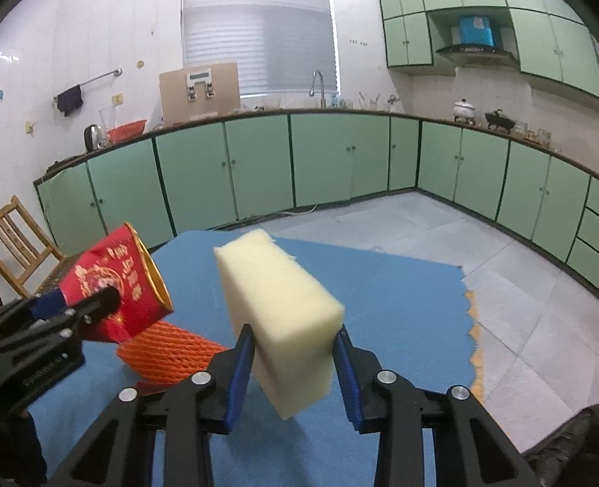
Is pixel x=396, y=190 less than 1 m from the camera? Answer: no
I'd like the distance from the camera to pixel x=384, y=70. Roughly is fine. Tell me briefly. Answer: Roughly 2.2 m.
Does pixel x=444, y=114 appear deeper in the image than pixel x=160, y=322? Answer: yes
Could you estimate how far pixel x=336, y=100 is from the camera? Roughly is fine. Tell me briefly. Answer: About 2.1 m from the camera.
